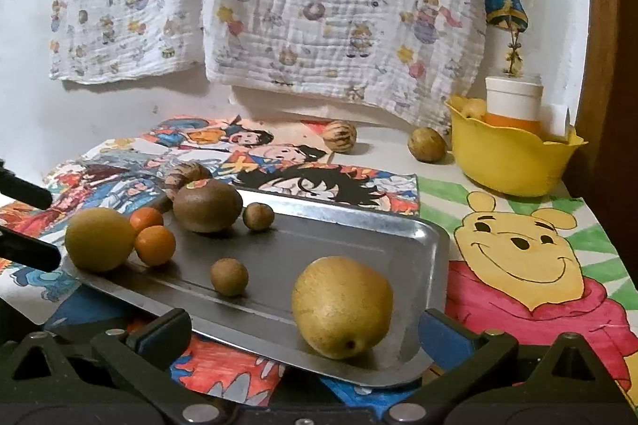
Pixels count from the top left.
What's smaller in real life, the pear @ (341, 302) or the small brown fruit @ (228, 275)?
(A) the pear (B) the small brown fruit
Answer: B
Is the yellow bowl @ (509, 160) at a smaller or larger distance from the camera than the pear? Select closer or farther.
(A) closer (B) farther
Answer: B
In image coordinates, must the yellow bowl @ (509, 160) move up or down to reach the pear?
(A) up (B) down
Answer: B
Where is the yellow bowl @ (509, 160) vertically in the frame compared to the metal tray @ (407, 249), up or down?
(A) up (B) down
Answer: A
vertically in the picture, does the small brown fruit @ (228, 275) go down or up to reach the yellow bowl @ (509, 160)?
(A) down (B) up
Answer: B
